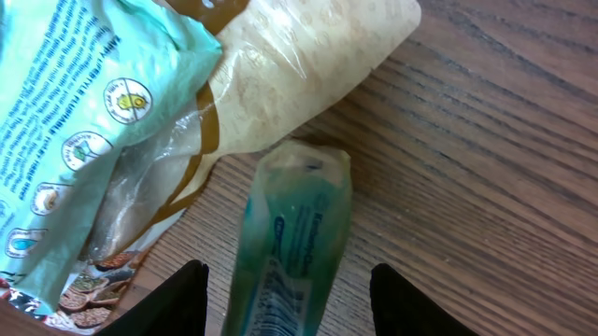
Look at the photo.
the depth at the packet seen at column 297, row 210?
[a] 0.07 m
[b] 0.05 m
[a]
In the wrist camera image, what side-to-side and up-down translation aligns the tool tip with the packet seen at column 297, row 210?
[a] right 0.00 m; up 0.03 m
[b] right 0.00 m; down 0.03 m
[a]
